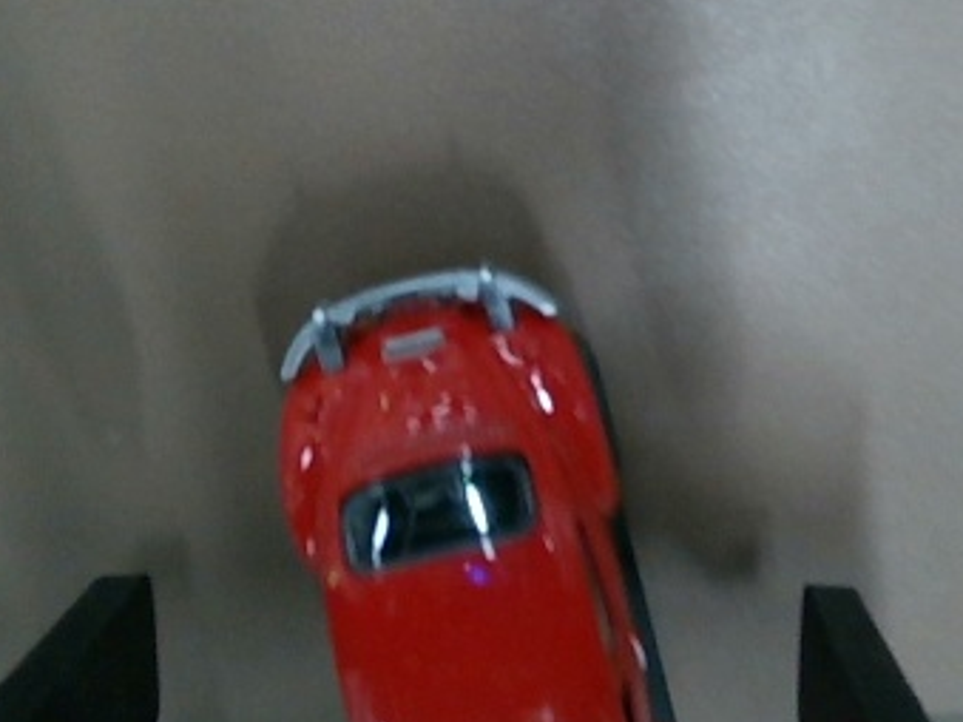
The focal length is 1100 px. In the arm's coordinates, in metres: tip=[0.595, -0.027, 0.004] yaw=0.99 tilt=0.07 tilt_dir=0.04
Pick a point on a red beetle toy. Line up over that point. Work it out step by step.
Red beetle toy: pixel (487, 621)
Spot straight below the gripper: (488, 612)
Offset right in the image ≈ 0.001 m
Offset up in the image ≈ 0.017 m
Image right, in the arm's axes = (cos(yaw), sin(yaw)) = (cos(0.99), sin(0.99)) = (0.549, 0.836)
Image up, in the arm's axes = (-sin(yaw), cos(yaw)) = (-0.836, 0.549)
Move = offset right × image right + offset up × image up = 0.001 × (0.549, 0.836) + 0.017 × (-0.836, 0.549) = (-0.014, 0.010) m
New position = tip + move = (0.595, -0.027) + (-0.014, 0.010) = (0.581, -0.017) m
Distance to move = √((-0.014)² + 0.010²) = 0.017 m
Lined up before the move (within 0.02 m)? 0.017 < 0.02, so yes
